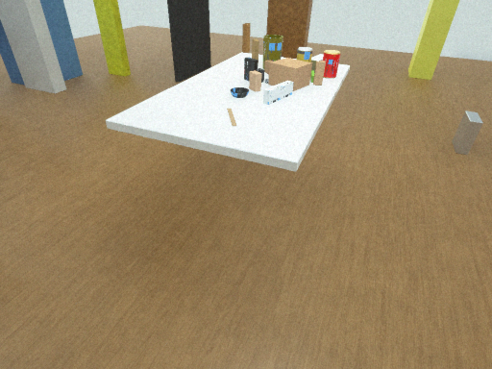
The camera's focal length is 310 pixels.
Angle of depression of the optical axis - 35°
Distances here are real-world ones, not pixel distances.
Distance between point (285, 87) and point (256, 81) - 12.6 centimetres
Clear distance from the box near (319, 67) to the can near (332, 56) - 10.1 centimetres
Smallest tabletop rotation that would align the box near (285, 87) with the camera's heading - 39°
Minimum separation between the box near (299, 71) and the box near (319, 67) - 1.8 centimetres
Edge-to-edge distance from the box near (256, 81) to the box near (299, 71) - 7.5 centimetres
